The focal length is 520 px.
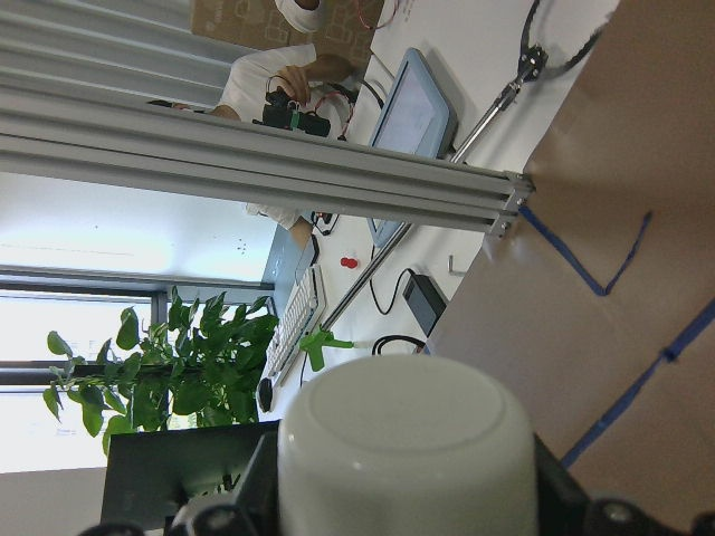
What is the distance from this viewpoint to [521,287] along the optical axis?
54.2cm

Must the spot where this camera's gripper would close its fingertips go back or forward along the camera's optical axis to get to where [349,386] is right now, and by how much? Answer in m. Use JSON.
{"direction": "back", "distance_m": 0.037}

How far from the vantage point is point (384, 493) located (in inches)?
3.73

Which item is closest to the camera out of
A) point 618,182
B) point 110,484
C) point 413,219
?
point 618,182

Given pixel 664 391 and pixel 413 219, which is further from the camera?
pixel 413 219

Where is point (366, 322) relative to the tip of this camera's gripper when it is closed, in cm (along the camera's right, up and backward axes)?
(-0.4, -5.4, -86.8)

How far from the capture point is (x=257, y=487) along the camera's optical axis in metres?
0.121

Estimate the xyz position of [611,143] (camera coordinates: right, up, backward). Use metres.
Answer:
(0.218, 0.107, -0.454)

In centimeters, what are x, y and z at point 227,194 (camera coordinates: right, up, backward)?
(-11.5, 5.9, -43.6)

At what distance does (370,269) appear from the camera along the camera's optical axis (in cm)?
88.0

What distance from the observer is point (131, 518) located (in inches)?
43.22

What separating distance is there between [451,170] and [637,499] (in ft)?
1.047

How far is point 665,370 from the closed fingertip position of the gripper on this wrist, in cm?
32.4

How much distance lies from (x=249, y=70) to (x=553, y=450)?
1.273 m

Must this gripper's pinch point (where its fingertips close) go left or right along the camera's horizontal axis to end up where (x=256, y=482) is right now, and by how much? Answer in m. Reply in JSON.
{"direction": "left", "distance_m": 0.036}

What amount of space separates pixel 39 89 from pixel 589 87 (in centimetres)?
45.5

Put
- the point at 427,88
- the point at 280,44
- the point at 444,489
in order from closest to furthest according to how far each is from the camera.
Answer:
the point at 444,489 < the point at 427,88 < the point at 280,44

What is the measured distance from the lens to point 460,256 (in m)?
0.762

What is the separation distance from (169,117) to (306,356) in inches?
37.31

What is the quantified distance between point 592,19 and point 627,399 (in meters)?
0.414

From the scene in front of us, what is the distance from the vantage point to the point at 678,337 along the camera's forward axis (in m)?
0.388

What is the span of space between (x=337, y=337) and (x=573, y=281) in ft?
2.409

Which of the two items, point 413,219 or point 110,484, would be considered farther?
point 110,484

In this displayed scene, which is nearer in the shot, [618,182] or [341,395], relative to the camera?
[341,395]

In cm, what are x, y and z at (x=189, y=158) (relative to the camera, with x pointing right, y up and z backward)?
(-13.6, 8.4, -40.5)

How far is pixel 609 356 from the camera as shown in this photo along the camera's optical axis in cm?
44.0

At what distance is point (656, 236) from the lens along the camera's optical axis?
410mm
